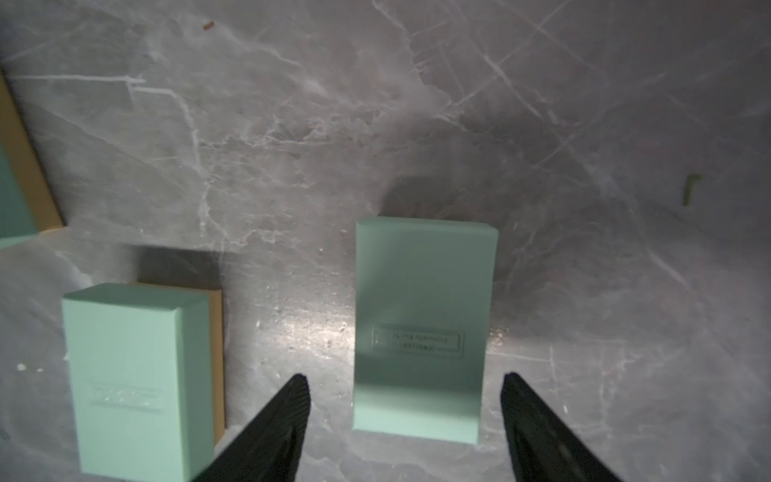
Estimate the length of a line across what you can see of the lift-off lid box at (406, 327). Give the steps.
Real span ≈ 4.8 cm
Edge pixels: (355, 322), (487, 335)
Span in the image = √((487 - 355)² + (335 - 322)²) = 133 px
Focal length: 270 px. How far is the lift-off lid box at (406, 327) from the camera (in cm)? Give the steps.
Depth = focal length · real span / span in the image = 270 · 4.8 / 133 = 9.7 cm
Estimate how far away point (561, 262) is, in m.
0.121
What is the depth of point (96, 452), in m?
0.120
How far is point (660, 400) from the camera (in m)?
0.126
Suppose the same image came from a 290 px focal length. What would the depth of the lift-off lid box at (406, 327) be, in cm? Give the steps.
Depth = focal length · real span / span in the image = 290 · 4.8 / 133 = 10.5 cm
